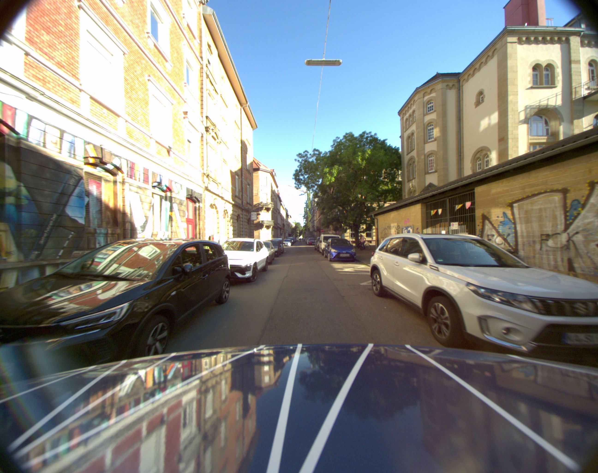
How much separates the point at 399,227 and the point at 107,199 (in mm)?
14551

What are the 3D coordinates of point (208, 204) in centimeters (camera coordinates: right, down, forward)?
(-569, -213, 1300)

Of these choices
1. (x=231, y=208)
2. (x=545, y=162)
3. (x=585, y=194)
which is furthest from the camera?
(x=231, y=208)

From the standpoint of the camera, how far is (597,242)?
4.59m

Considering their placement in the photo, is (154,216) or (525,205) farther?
(154,216)

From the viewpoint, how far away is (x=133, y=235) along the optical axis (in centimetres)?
738

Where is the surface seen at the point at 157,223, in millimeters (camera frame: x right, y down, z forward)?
(-6153, -638, 9046)

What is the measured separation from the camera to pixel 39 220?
473cm

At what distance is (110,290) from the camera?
268 centimetres

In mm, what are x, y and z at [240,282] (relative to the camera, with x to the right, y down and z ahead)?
(-1974, 1462, 6994)

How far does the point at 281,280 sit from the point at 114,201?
6.26m

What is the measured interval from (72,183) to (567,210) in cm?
1244

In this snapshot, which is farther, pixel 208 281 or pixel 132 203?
pixel 132 203

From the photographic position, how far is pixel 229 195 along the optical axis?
17398 mm

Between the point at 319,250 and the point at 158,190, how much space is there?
15.3 metres

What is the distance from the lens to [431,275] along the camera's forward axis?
10.7 ft

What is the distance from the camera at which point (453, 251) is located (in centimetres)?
372

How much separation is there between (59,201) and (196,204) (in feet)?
23.5

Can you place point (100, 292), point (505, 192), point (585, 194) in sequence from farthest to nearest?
point (505, 192) → point (585, 194) → point (100, 292)

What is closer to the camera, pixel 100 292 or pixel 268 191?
pixel 100 292

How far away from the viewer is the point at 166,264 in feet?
10.8

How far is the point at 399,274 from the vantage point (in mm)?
4102

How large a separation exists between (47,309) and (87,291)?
40cm
